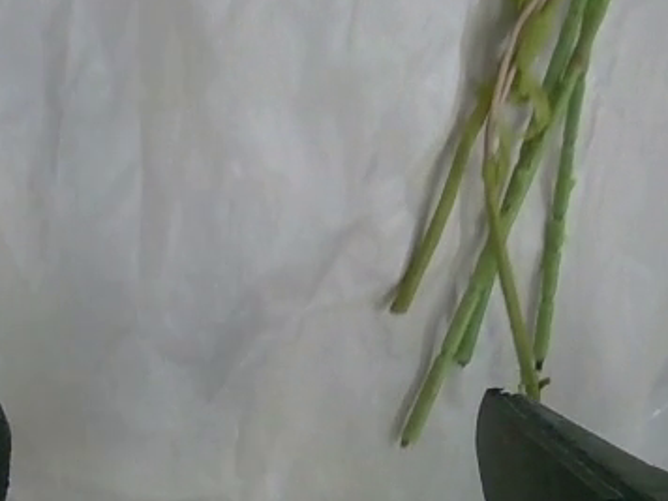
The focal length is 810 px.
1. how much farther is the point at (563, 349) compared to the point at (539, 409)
6.7 inches
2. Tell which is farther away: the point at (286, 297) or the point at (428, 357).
The point at (428, 357)
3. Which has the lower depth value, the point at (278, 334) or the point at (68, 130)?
The point at (68, 130)
